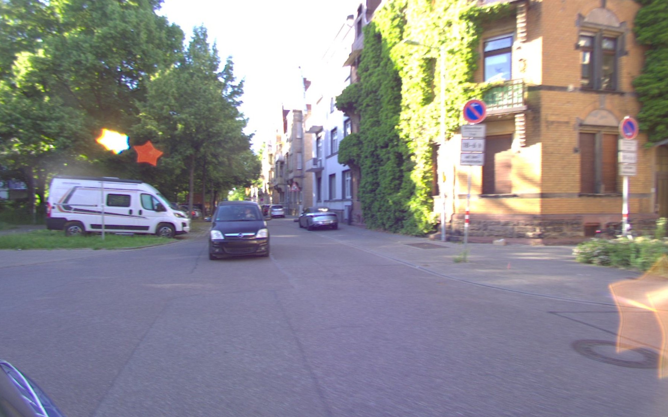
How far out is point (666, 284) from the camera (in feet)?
22.4

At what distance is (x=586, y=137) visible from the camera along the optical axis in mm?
13083

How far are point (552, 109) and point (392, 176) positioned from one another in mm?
7457

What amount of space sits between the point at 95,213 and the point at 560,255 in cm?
1678

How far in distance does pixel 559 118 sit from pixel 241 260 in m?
11.1

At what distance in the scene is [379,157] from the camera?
1970cm

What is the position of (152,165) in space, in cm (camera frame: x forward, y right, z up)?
(2508, -1228, 286)

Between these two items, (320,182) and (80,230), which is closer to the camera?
(80,230)

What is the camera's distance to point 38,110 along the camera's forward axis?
61.1ft

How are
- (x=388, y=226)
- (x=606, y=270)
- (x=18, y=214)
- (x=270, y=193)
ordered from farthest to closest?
1. (x=270, y=193)
2. (x=18, y=214)
3. (x=388, y=226)
4. (x=606, y=270)

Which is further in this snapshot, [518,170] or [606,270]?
[518,170]

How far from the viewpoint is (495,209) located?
42.9 ft

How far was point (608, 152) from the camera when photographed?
13.4 metres

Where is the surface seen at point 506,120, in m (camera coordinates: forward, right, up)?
(12.88, 5.90, 2.91)

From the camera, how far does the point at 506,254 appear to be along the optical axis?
9.96 meters

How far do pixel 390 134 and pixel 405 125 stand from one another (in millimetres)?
2048

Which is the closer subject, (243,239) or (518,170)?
(243,239)

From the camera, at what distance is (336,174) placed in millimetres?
29366

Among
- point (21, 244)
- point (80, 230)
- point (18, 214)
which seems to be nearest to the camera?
point (21, 244)

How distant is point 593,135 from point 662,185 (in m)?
3.98

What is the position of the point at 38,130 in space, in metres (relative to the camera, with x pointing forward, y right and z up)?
(19.11, -15.27, 3.92)

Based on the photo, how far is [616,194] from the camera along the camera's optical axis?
13.3 meters

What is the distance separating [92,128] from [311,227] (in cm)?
1349
